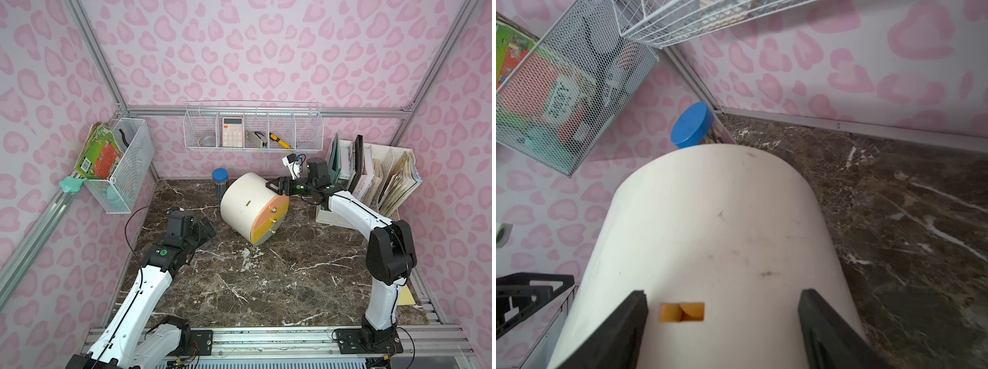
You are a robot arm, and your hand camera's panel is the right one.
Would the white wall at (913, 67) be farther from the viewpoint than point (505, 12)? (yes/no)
no

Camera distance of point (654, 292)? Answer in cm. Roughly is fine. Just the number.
9

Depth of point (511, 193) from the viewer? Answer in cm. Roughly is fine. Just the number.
46

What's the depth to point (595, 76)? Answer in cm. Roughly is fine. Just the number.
43

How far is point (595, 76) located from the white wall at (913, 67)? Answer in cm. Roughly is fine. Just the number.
57

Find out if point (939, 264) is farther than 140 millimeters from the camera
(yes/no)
yes

